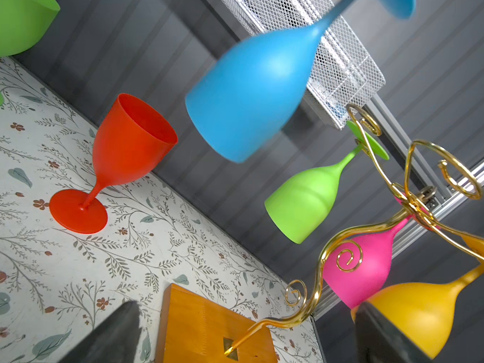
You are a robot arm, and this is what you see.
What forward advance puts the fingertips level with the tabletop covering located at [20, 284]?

Approximately 10.6 centimeters.

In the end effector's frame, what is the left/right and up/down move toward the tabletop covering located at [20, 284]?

Move the gripper 21.9 centimeters to the left and 10.6 centimeters down.

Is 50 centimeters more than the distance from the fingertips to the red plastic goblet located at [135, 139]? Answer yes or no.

Yes

